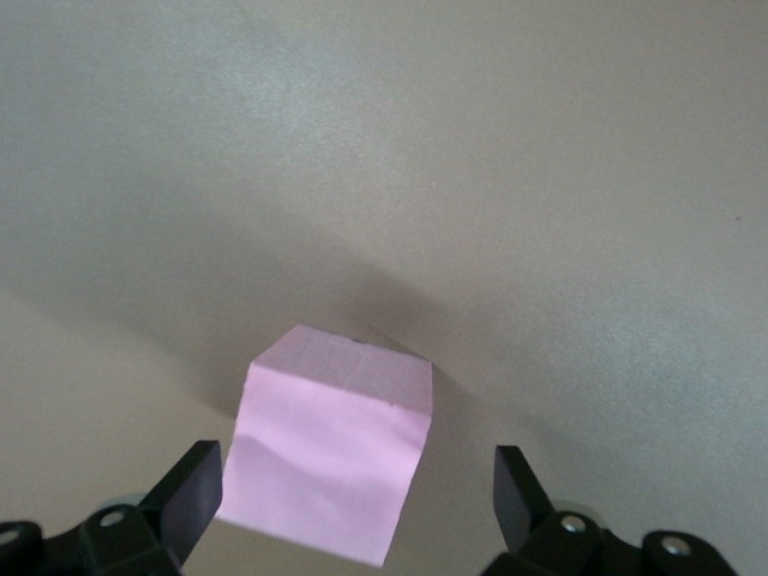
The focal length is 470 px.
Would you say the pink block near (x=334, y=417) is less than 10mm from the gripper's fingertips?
Nope.

